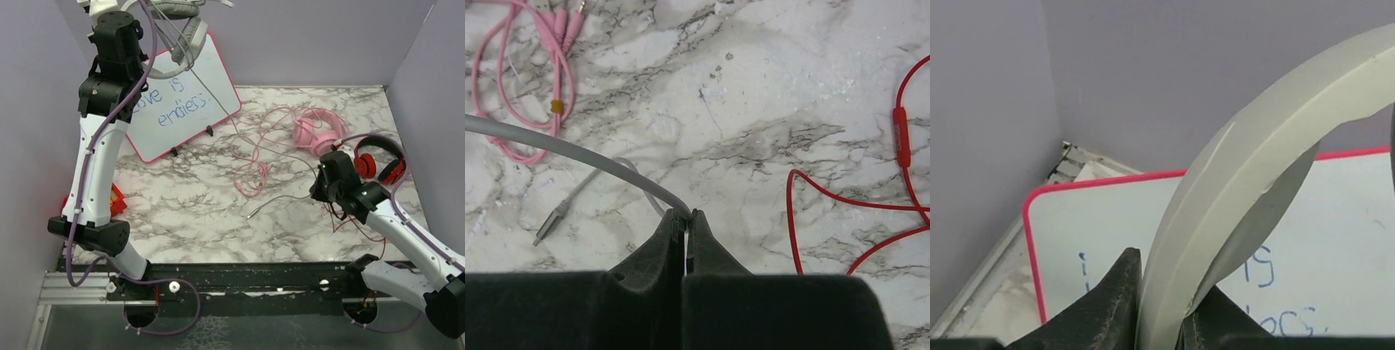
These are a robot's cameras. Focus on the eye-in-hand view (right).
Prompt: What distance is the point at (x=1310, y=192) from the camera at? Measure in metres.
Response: 0.480 m

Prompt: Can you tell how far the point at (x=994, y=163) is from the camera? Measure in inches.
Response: 23.9 in

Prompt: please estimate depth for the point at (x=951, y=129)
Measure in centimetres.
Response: 50.6 cm

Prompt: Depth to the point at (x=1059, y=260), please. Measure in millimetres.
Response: 448 mm

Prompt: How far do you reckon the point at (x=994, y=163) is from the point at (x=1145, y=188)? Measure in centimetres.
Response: 25.8 cm

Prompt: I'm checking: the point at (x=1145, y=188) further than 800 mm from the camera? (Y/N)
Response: N

